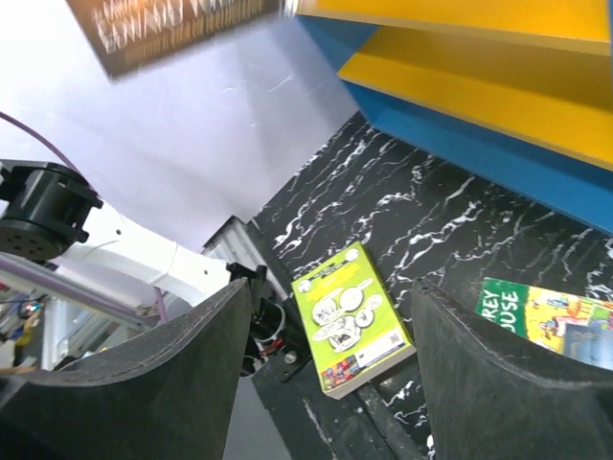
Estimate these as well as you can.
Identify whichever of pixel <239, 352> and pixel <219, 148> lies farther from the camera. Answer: Pixel <219, 148> sits farther back.
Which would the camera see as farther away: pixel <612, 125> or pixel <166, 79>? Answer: Pixel <166, 79> is further away.
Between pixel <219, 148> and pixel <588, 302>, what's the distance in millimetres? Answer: Roughly 677 millimeters.
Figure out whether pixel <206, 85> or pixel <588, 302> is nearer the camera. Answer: Pixel <588, 302> is closer.
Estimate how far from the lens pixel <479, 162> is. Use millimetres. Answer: Maybe 606 millimeters.
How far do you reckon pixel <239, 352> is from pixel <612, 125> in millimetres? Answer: Around 412 millimeters, point to point.
